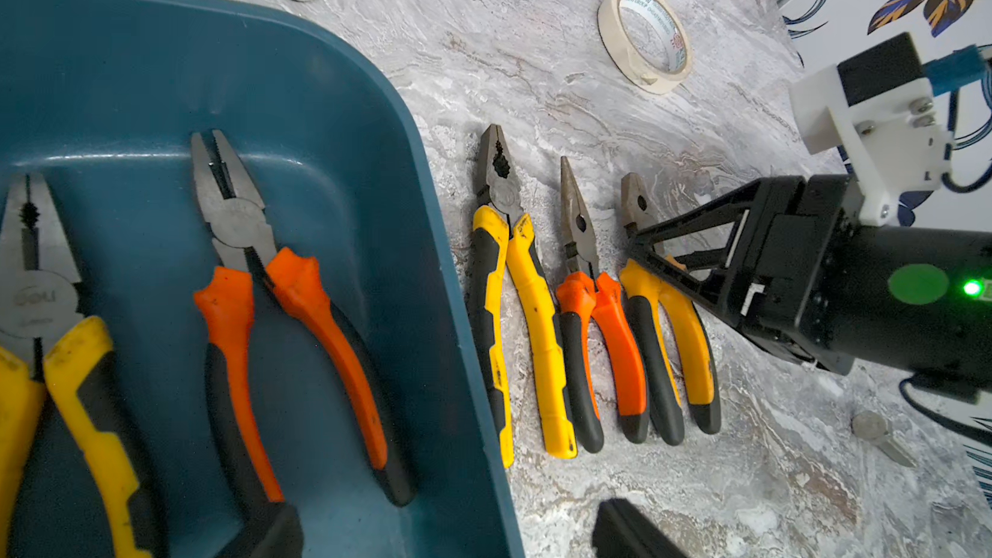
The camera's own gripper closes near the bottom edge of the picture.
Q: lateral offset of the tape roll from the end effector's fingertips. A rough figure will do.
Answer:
right by 15 centimeters
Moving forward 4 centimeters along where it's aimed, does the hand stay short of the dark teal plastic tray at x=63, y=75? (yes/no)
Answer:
yes
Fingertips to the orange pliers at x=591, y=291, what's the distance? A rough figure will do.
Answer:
16 centimeters
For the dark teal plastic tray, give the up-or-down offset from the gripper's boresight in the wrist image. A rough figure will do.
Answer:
up by 9 centimeters
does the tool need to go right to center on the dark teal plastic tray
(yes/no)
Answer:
no
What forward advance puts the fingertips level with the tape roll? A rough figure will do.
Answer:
31 centimeters
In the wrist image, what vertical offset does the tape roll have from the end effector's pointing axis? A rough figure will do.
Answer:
up by 11 centimeters
